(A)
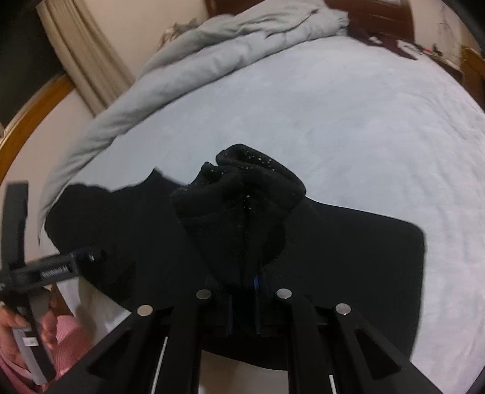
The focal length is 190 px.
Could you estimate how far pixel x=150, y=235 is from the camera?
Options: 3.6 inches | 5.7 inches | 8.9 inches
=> 8.9 inches
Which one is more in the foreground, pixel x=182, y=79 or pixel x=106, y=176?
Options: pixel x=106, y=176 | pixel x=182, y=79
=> pixel x=106, y=176
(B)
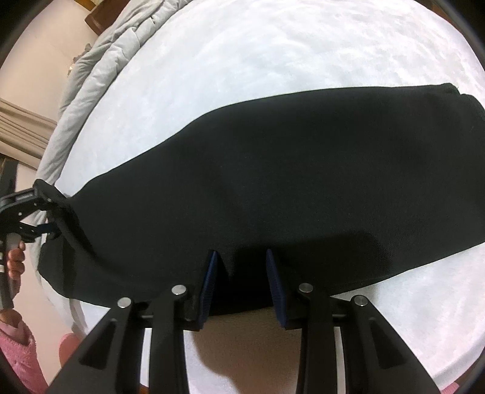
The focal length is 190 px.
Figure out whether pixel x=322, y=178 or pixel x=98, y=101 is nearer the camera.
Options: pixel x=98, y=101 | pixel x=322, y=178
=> pixel x=322, y=178
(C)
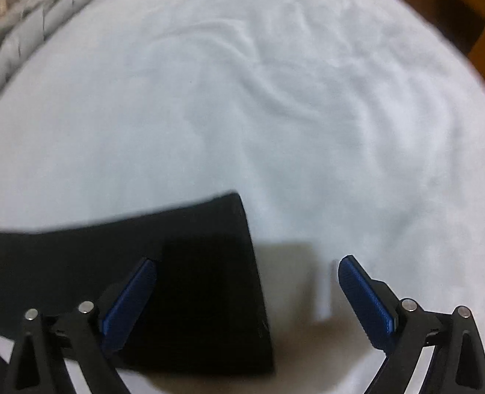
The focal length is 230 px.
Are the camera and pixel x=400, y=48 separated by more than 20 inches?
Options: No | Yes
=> No
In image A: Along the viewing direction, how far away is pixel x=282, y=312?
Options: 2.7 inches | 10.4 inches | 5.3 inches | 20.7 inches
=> 2.7 inches
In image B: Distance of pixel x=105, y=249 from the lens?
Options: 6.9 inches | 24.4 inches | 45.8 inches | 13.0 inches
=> 6.9 inches
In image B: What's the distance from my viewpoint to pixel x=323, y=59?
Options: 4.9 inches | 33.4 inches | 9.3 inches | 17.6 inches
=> 4.9 inches
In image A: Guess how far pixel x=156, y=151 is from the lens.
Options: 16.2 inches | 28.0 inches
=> 16.2 inches
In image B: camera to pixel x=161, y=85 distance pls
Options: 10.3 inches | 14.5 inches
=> 10.3 inches
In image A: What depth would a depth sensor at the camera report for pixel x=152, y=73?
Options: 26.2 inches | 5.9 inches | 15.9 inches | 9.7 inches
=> 26.2 inches
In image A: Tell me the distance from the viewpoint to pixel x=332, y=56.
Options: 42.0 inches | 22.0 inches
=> 22.0 inches
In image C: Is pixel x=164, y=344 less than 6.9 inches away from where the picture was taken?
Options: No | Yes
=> Yes
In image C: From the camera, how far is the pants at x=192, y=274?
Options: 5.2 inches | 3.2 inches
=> 5.2 inches
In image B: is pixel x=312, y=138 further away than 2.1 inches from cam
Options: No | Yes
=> Yes
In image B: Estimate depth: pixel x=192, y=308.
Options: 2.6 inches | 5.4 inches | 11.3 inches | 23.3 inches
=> 2.6 inches
